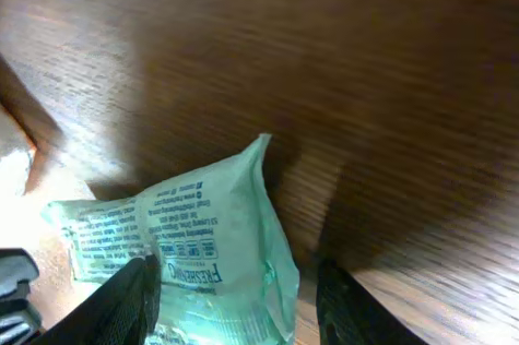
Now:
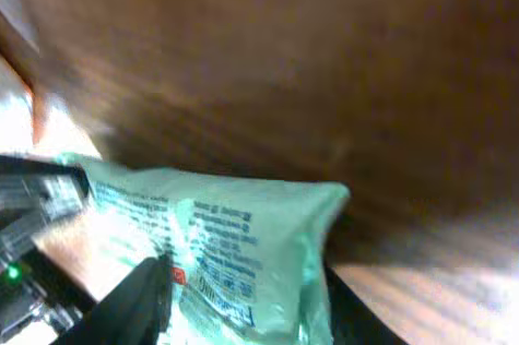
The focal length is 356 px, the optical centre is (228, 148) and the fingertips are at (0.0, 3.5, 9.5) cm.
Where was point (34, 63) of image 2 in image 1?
[40, 122]
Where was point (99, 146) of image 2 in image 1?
[96, 193]
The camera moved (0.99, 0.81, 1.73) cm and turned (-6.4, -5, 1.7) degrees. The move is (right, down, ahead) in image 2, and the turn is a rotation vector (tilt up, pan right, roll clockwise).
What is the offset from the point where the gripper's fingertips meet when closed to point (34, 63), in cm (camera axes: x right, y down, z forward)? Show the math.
Same point in image 1: (40, 122)
Lens distortion: small
With the camera's turn undone = (40, 122) rotated by (6.4, 5, -1.7) degrees = (75, 88)
Shift in x = 75 − 34 = 41 px
Pixels from centre = 75 − 228 = -153 px
Depth = (focal length × move right − pixels from centre × move ahead) ÷ shift = (356 × 0.99 − (-153) × 1.73) ÷ 41 = (352.44 − (-264.69)) ÷ 41 = 617.13 ÷ 41 = 15.1 cm
Right of the camera = (x − centre x) × depth ÷ focal length = (34 − 228) × 15.1 ÷ 356 = -8.2 cm
Down from the camera = (y − centre y) × depth ÷ focal length = (63 − 148) × 15.1 ÷ 356 = -3.6 cm
Offset = (right, down, depth) − fingertips = (-8.2, -3.6, 15.1) − (0.0, 3.5, 9.5) = (-8.2, -7.1, 5.6) cm
If I closed now, would that point be between the fingertips? no
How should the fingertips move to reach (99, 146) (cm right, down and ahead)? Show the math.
Same point in image 1: (96, 193)
Lens distortion: small
With the camera's turn undone = (96, 193) rotated by (6.4, 5, -1.7) degrees = (132, 156)
Shift in x = 132 − 99 = 33 px
Pixels from centre = 132 − 228 = -96 px
Depth = (focal length × move right − pixels from centre × move ahead) ÷ shift = (356 × 0.99 − (-96) × 1.73) ÷ 33 = (352.44 − (-166.08)) ÷ 33 = 518.52 ÷ 33 = 15.7 cm
Right of the camera = (x − centre x) × depth ÷ focal length = (99 − 228) × 15.7 ÷ 356 = -5.7 cm
Down from the camera = (y − centre y) × depth ÷ focal length = (146 − 148) × 15.7 ÷ 356 = -0.1 cm
Offset = (right, down, depth) − fingertips = (-5.7, -0.1, 15.7) − (0.0, 3.5, 9.5) = (-5.7, -3.6, 6.2) cm
If I closed now, would that point be between the fingertips? no
